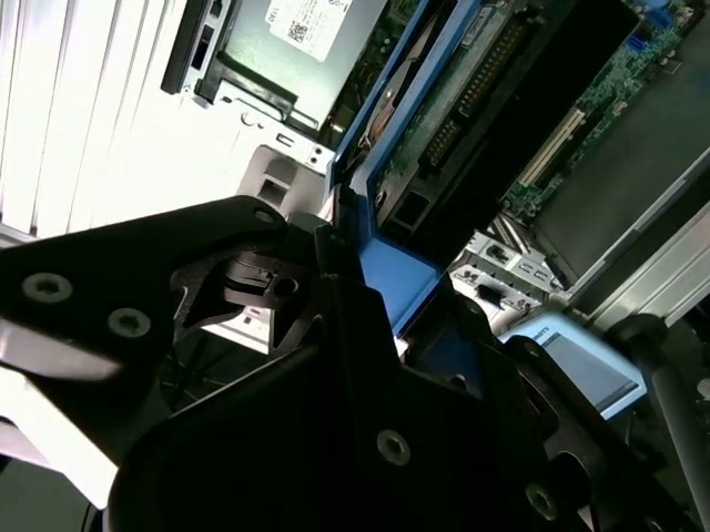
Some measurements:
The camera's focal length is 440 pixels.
[INFO] closer: pixel (545, 416) or pixel (214, 183): pixel (545, 416)
[INFO] depth to pixel (412, 277) (mm): 131
[INFO] nearer of pixel (81, 153) and pixel (646, 106): pixel (646, 106)
[INFO] estimated 3D distance, pixel (81, 153) to pixel (585, 233) (mm): 511
[INFO] farther one between pixel (47, 276) and pixel (585, 233): pixel (585, 233)
[INFO] pixel (214, 183) to pixel (47, 276) dist (mm): 441
